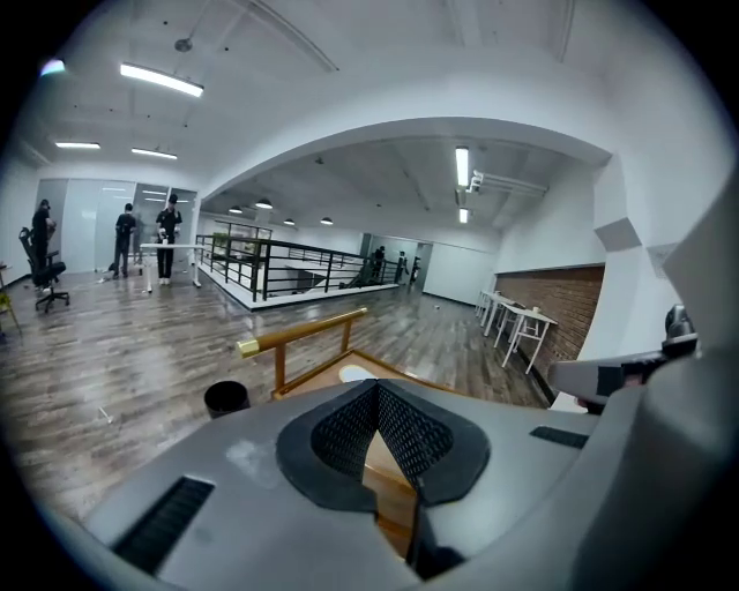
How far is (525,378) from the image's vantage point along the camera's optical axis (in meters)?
1.632

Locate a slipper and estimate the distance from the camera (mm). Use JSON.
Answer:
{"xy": [355, 371], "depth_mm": 436}

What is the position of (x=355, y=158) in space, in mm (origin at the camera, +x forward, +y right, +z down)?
(3440, -435, -3163)

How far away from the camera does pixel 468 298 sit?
5.525 meters

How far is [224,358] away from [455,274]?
6149 mm

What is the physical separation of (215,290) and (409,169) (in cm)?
482.6

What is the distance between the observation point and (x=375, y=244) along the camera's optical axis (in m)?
6.217

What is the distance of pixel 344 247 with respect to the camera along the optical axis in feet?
18.538

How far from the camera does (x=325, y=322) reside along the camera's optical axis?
0.413m

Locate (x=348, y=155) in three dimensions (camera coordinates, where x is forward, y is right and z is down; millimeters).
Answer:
(3325, -582, -3173)

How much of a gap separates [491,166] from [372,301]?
3736 mm

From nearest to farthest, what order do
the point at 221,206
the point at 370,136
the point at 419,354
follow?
the point at 370,136 → the point at 419,354 → the point at 221,206

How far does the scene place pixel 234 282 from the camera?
109.72 inches

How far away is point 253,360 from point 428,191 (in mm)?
5352

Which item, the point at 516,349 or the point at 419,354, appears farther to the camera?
the point at 516,349

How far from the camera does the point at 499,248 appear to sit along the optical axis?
5.099 meters

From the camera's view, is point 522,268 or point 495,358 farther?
point 522,268

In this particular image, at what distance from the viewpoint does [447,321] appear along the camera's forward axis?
3.568 m
